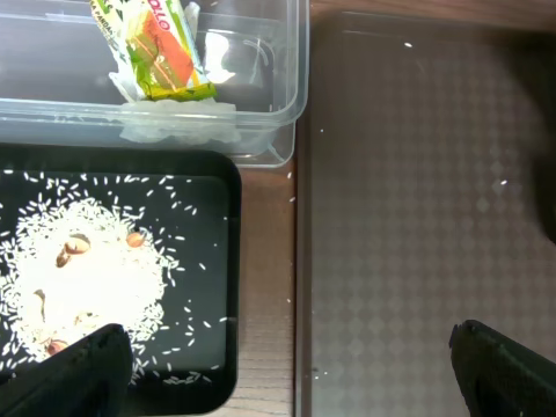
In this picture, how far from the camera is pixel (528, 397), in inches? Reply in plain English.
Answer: Seen from the camera, pixel (528, 397) lies at a depth of 2.6 inches.
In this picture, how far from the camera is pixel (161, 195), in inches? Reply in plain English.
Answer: Seen from the camera, pixel (161, 195) lies at a depth of 12.4 inches.
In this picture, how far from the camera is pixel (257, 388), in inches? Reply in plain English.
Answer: Seen from the camera, pixel (257, 388) lies at a depth of 11.8 inches.
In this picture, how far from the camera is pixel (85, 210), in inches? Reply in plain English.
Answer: Seen from the camera, pixel (85, 210) lies at a depth of 12.1 inches.
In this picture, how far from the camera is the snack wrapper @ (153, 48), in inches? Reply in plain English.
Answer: Seen from the camera, the snack wrapper @ (153, 48) lies at a depth of 10.4 inches.
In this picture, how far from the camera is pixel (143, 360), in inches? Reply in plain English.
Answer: Seen from the camera, pixel (143, 360) lies at a depth of 11.5 inches.
